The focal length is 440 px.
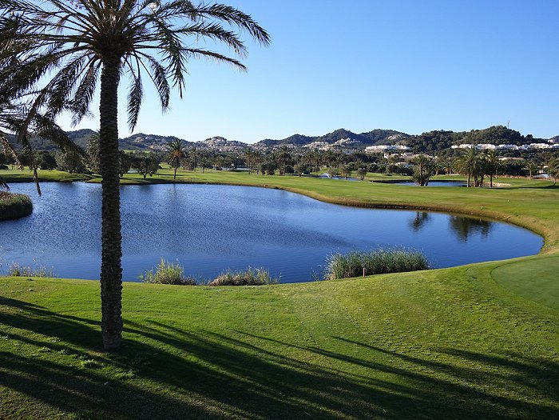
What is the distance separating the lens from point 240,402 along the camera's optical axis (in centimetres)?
822

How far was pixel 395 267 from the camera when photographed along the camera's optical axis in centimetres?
2603

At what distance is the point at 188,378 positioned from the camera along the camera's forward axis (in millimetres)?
9016

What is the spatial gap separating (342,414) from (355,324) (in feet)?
17.3

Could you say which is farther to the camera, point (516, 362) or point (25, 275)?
point (25, 275)

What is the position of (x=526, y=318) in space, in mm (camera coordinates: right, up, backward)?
(7298, -3183, -12961)

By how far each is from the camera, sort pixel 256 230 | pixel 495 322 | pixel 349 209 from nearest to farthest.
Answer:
1. pixel 495 322
2. pixel 256 230
3. pixel 349 209

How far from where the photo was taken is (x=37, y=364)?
9023 millimetres

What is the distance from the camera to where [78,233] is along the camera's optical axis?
3859 centimetres

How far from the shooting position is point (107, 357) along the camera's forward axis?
31.5 ft

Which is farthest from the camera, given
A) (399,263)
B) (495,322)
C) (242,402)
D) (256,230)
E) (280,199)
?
(280,199)

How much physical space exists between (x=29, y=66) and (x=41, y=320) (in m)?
6.48

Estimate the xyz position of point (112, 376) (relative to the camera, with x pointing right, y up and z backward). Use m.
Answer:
(-3.35, -3.32, -8.78)

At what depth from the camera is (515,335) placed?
11.8 metres

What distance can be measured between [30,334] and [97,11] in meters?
7.62

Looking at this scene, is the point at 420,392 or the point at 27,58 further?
the point at 27,58

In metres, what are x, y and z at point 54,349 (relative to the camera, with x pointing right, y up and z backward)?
(-5.05, -3.12, -9.87)

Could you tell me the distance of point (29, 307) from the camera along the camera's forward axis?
12.9 m

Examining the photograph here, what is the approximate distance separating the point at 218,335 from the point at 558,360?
8319 mm

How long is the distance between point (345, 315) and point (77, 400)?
840 cm

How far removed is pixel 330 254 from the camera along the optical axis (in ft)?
111

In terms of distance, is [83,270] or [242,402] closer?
[242,402]

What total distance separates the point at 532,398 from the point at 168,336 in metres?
8.27
